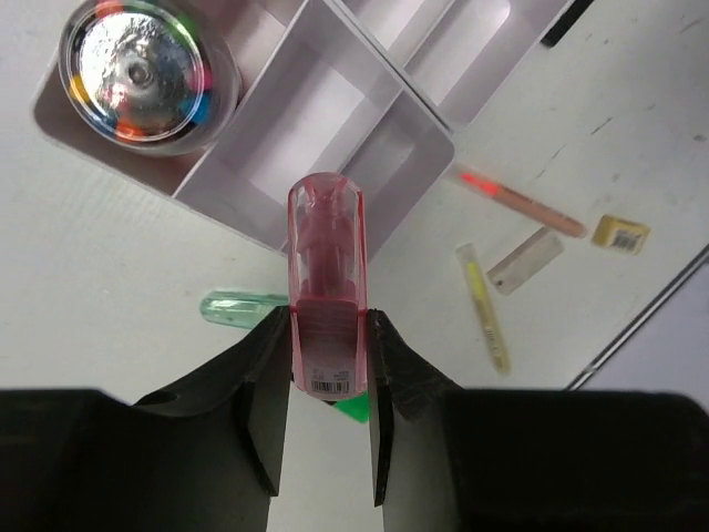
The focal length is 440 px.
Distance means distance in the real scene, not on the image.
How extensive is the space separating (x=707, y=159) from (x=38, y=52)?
0.448 meters

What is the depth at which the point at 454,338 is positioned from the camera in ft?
1.126

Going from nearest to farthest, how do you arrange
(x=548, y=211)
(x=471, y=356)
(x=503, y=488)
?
(x=503, y=488) < (x=548, y=211) < (x=471, y=356)

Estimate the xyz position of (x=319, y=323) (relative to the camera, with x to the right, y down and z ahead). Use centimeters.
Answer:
(-0.8, 1.7, 13.8)

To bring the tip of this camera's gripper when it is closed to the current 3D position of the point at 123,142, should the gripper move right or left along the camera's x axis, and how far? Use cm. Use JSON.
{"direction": "left", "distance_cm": 6.1}

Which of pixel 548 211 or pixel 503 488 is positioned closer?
pixel 503 488

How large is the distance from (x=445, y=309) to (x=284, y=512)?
0.767ft

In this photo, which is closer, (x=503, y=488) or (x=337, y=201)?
(x=503, y=488)

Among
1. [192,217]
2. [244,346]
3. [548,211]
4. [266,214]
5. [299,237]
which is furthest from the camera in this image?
[548,211]

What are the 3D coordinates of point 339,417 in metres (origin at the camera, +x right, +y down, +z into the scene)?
(-0.005, 0.120, 0.356)

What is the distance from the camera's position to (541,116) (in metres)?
0.291

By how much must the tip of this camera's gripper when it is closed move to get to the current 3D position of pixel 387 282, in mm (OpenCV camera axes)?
(35, -8, 170)

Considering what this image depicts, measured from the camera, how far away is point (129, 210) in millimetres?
279

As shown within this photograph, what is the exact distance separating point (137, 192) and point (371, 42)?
7.14 inches

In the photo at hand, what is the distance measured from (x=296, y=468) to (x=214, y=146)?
29.7 centimetres

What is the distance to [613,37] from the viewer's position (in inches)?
10.96

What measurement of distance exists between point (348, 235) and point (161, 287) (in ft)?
0.714

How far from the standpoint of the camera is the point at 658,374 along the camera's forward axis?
37.9cm

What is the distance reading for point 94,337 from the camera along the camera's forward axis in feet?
1.006

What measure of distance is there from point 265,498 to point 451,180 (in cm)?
25.0

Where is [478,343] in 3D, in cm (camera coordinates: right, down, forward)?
(10.5, 5.8, 34.7)

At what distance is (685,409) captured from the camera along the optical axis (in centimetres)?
3.3

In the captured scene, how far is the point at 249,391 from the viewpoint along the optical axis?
79 mm

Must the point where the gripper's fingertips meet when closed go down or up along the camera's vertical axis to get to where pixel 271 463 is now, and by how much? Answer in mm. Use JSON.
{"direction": "down", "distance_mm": 28}

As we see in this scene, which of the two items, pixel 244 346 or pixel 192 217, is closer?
pixel 244 346

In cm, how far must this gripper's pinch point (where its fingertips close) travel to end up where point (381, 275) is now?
17.1

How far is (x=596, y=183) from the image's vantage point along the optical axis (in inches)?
12.31
